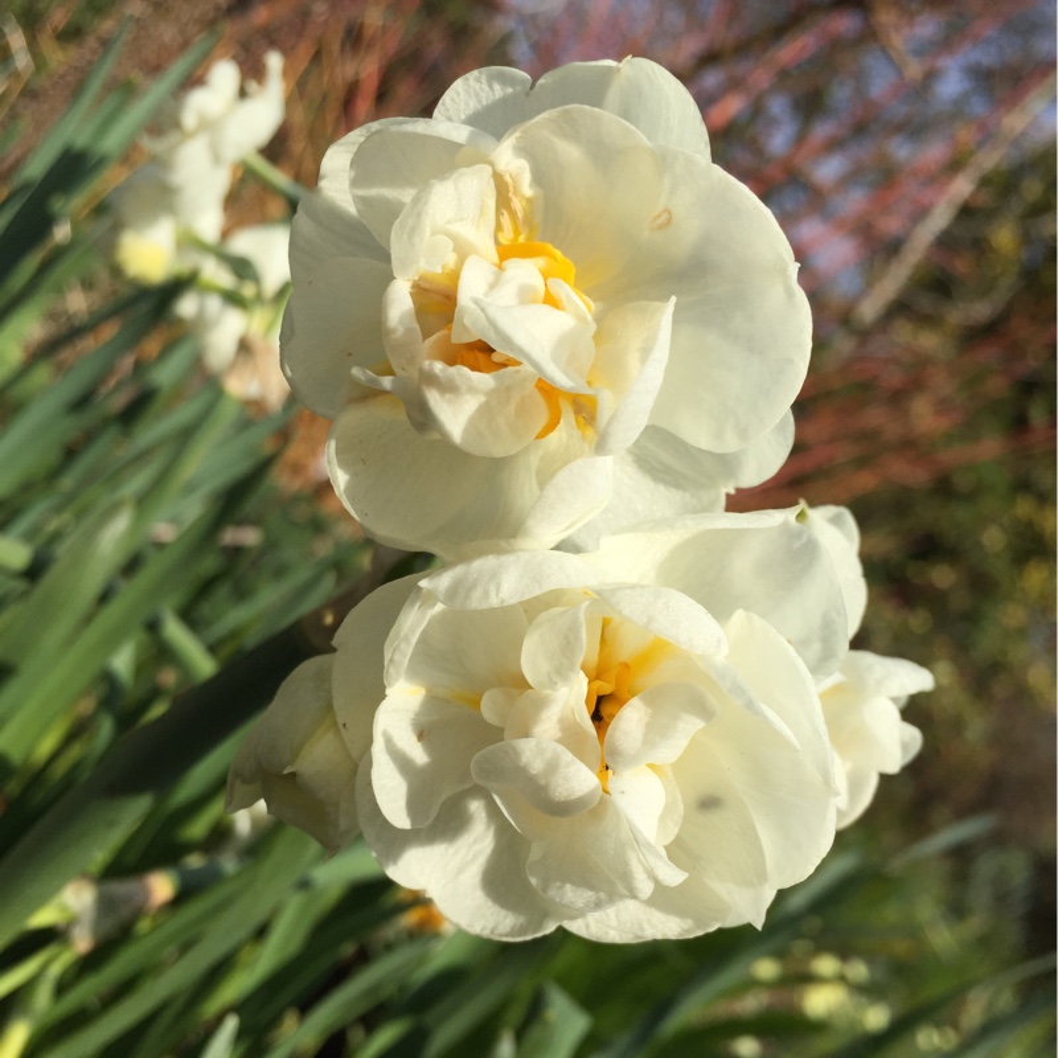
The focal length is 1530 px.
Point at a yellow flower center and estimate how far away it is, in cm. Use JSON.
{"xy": [488, 357], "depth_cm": 12.1}
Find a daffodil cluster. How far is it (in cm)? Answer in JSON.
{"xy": [573, 523], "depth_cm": 11.8}
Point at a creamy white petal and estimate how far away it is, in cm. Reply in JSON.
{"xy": [458, 486], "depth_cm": 12.4}
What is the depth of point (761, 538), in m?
0.127
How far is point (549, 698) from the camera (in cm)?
12.3
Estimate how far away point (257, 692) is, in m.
0.132
